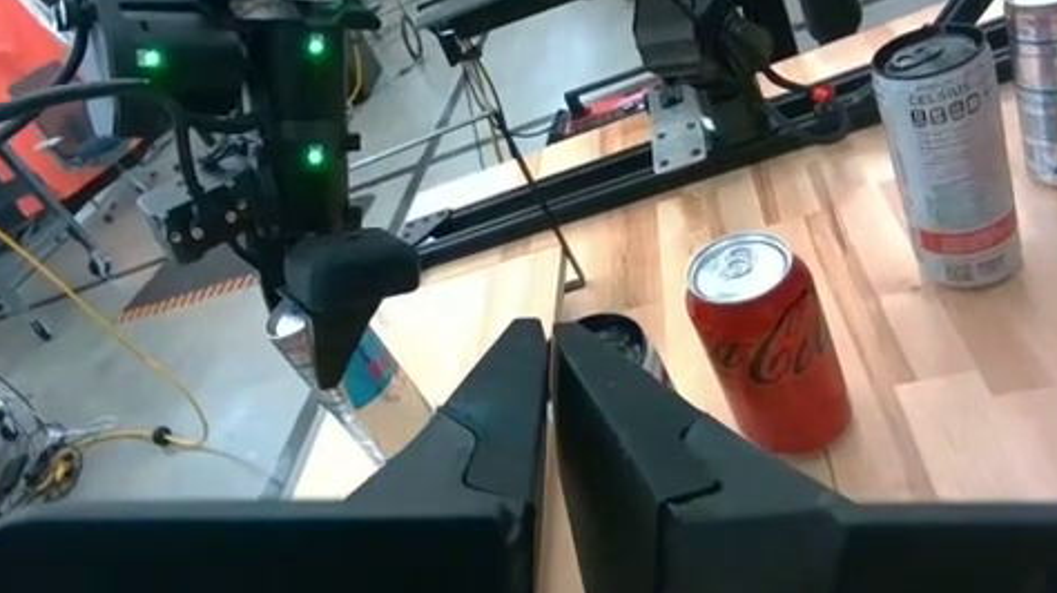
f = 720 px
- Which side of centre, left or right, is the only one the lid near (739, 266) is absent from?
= left
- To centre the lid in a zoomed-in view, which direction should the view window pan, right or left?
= right
